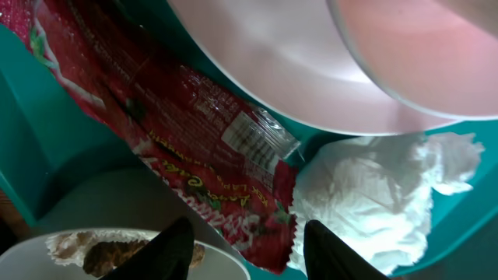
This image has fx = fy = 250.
**Question:** If I wanted my jaws lined up with the pale pink bowl near column 426, row 54, how far would I slide sideways, in meters? Tell me briefly.
**Answer:** Just about 0.060 meters to the right.

**Question:** Measured only along the gripper's pointing direction, how far away from the fingertips is the pale pink bowl near column 426, row 54, in meters? Tell me briefly.
**Answer:** Close to 0.018 meters.

**Question:** How do I reposition the tool tip sideways and up or down so it's aimed at the white tissue near column 367, row 181, in meters? Answer in a sentence.
**Answer:** Shift it 0.051 meters to the right and 0.010 meters up.

